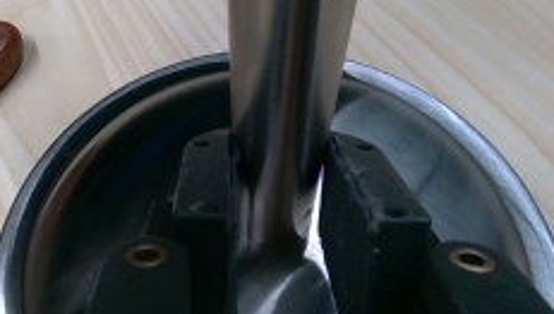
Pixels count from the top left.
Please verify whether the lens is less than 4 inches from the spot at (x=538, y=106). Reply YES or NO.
NO
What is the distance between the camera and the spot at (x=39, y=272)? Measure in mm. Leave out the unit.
117
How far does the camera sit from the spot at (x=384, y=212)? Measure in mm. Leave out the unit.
74
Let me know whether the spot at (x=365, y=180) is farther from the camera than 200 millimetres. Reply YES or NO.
NO
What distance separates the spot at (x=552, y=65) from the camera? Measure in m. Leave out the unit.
0.19
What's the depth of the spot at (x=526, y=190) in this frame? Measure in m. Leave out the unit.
0.15
